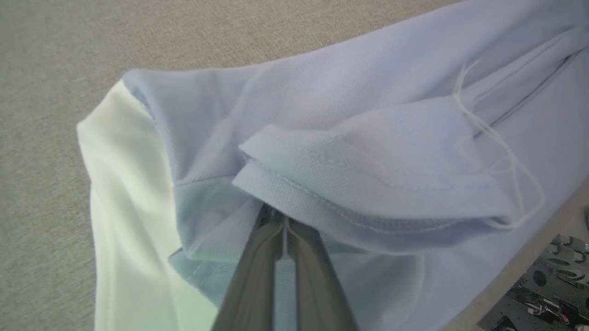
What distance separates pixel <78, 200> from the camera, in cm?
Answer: 12.0 centimetres
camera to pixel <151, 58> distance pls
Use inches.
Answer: 6.2 inches
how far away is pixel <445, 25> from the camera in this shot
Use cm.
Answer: 16.8 centimetres
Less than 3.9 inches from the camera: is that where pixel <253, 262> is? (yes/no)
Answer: Yes
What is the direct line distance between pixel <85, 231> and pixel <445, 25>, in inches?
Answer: 10.7 inches
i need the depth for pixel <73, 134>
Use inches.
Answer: 5.2 inches
